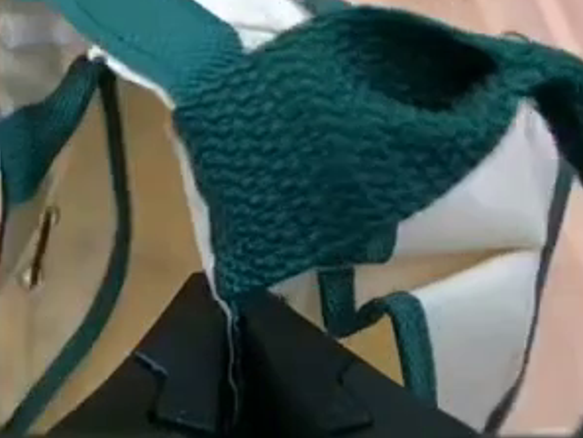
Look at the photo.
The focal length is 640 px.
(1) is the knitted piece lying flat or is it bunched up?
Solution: it's bunched up and draped rather than lying flat.
(2) what is distance of the green loop handle at pixel (387,103) to the camera
I need it in cm.
Solution: about 10.3cm
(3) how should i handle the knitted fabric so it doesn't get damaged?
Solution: hold it gently and avoid snagging or pulling the knit loops.
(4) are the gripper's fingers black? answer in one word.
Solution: yes
